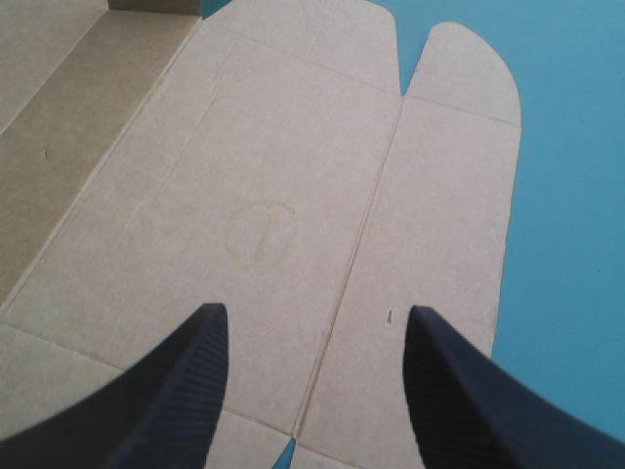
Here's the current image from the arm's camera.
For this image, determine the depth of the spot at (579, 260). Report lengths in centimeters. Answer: Estimated at 34.2 centimeters.
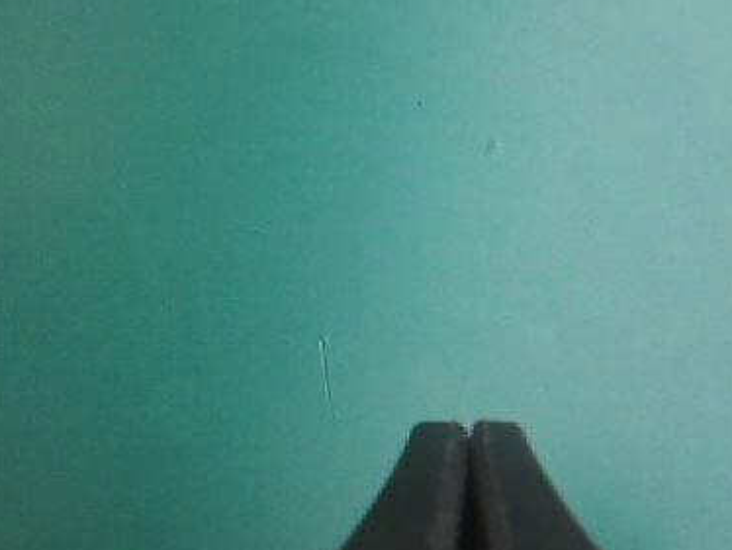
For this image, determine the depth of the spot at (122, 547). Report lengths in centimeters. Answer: Estimated at 32.4 centimeters.
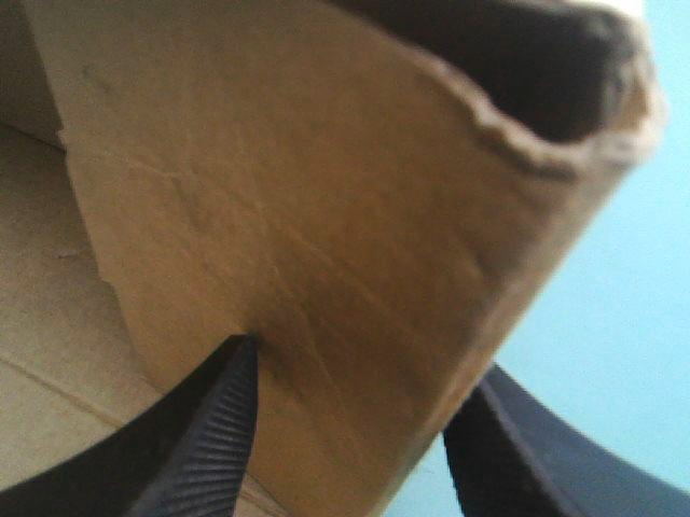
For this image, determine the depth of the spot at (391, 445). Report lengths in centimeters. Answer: Estimated at 11.3 centimeters.
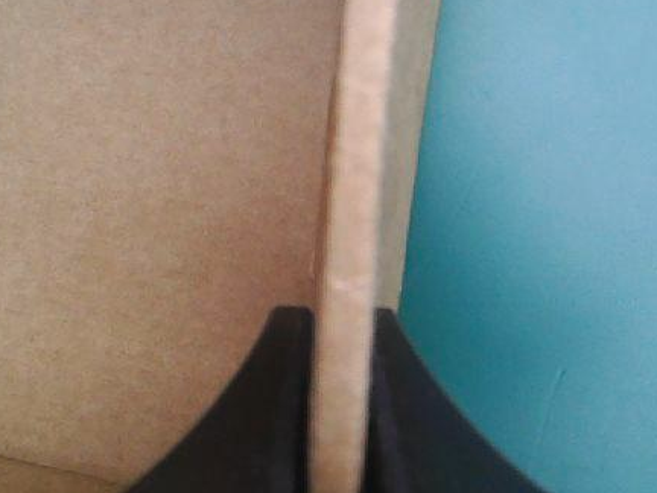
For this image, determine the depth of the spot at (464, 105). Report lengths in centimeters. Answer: Estimated at 19.4 centimeters.
